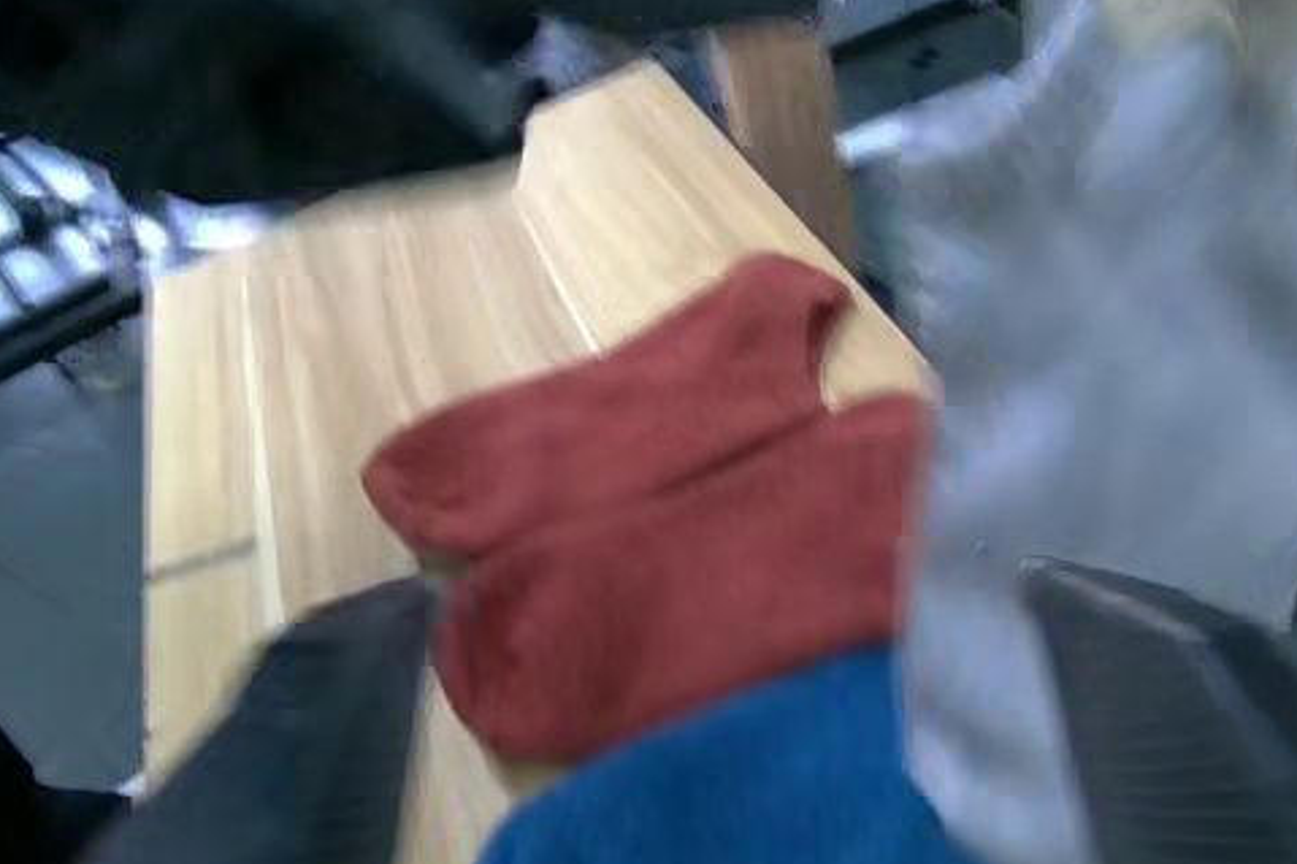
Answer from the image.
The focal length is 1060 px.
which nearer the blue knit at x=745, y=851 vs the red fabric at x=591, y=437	blue knit
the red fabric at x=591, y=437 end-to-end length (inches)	7.5
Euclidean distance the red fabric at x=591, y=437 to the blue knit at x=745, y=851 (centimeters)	17.0
